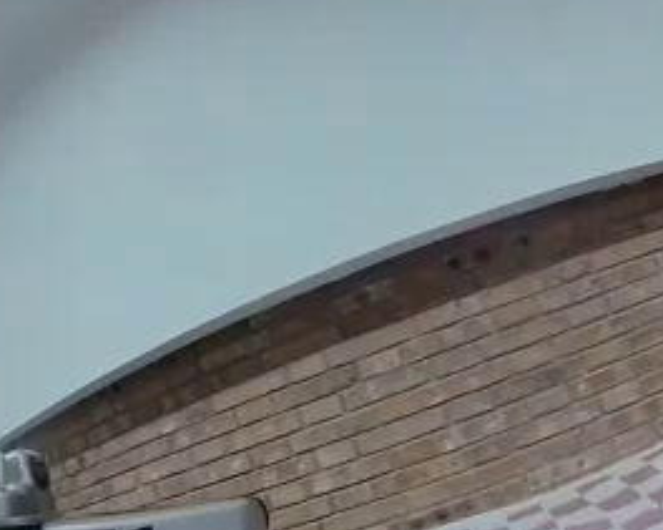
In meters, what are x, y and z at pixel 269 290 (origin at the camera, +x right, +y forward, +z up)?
(-0.141, 0.904, -0.055)

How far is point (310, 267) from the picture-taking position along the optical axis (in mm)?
887

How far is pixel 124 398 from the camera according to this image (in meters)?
1.133

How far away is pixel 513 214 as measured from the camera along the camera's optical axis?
33.14 inches

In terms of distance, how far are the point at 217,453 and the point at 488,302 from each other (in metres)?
0.829

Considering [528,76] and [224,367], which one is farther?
[224,367]

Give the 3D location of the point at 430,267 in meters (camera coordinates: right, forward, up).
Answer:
(0.243, 0.938, -0.001)

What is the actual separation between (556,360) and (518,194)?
404 mm

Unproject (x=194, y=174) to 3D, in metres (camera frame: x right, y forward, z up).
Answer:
(-0.367, 1.070, 0.245)

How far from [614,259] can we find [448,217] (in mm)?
454

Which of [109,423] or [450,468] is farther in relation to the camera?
[109,423]

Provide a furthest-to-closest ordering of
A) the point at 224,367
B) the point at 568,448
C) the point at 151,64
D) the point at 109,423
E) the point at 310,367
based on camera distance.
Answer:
the point at 151,64
the point at 109,423
the point at 224,367
the point at 310,367
the point at 568,448

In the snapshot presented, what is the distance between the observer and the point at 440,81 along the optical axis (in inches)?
36.74

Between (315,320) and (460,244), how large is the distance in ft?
1.371

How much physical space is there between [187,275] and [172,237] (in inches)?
4.76

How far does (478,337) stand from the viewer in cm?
84.9

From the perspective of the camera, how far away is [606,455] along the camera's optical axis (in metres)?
0.659

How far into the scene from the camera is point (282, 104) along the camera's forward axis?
41.28 inches

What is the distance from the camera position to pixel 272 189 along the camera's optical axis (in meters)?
0.977

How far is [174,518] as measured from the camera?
142 millimetres

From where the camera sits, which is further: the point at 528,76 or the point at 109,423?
the point at 109,423

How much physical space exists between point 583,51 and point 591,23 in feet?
0.422

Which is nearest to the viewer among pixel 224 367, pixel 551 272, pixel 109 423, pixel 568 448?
pixel 568 448
